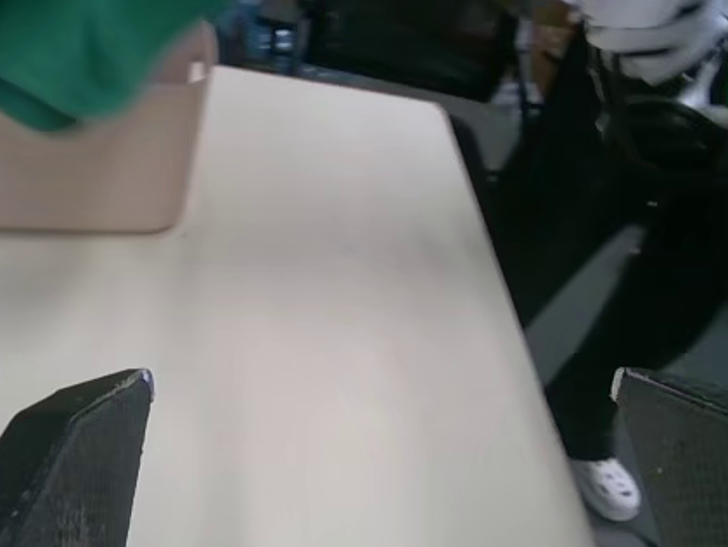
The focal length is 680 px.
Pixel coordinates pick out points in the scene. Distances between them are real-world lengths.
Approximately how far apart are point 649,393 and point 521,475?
24.2 centimetres

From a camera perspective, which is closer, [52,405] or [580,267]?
[52,405]

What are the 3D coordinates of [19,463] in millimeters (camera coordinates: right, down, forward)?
(-34, 19, 64)

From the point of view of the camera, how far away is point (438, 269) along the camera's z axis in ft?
1.420

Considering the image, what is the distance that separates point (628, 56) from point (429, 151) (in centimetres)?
25.0

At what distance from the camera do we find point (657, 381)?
9.3 cm

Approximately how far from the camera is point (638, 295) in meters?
0.888

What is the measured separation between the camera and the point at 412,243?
0.450 m

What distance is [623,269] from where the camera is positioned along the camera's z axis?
0.892 metres

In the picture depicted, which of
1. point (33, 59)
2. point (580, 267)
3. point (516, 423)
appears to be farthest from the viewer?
point (580, 267)

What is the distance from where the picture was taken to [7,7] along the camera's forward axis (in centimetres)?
24.0

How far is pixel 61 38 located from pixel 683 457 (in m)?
0.242

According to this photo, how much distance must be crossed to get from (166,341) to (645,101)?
0.937 feet

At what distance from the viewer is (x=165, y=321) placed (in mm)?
350

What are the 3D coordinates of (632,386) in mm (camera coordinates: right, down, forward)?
(39, 17, 100)

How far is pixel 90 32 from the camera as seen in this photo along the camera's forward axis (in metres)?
0.246

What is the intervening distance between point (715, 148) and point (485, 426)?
20.4 centimetres

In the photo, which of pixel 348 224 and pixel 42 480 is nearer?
pixel 42 480

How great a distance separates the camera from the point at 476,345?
385 mm

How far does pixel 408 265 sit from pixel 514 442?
0.447 feet

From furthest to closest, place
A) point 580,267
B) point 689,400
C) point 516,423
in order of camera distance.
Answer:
1. point 580,267
2. point 516,423
3. point 689,400

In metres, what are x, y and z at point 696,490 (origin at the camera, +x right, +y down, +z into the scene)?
(0.039, 0.026, 0.081)

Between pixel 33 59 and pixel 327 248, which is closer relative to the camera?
pixel 33 59
